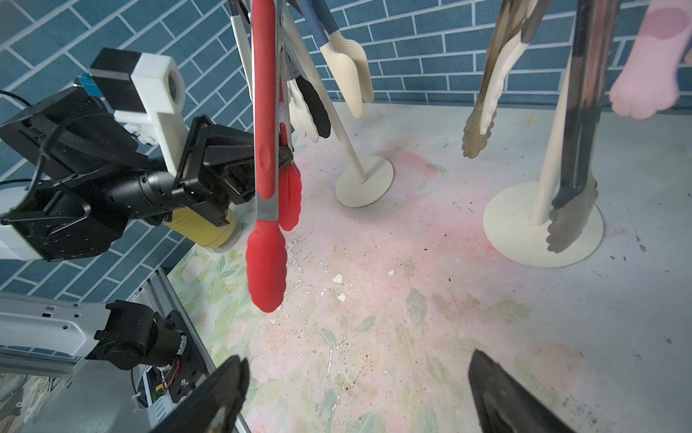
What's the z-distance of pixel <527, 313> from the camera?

31.0 centimetres

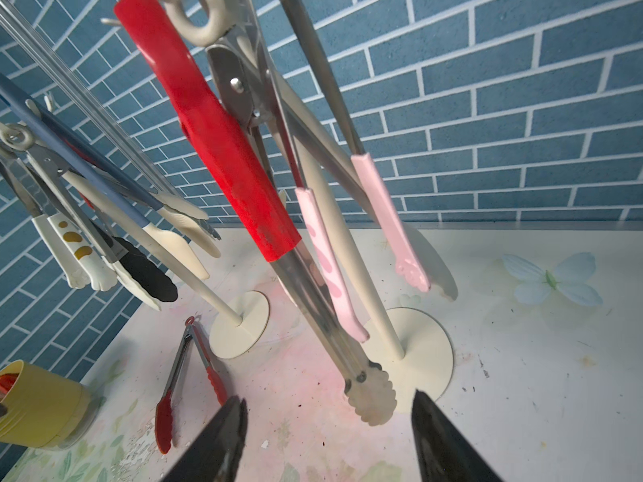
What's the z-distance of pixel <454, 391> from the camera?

33.8 centimetres

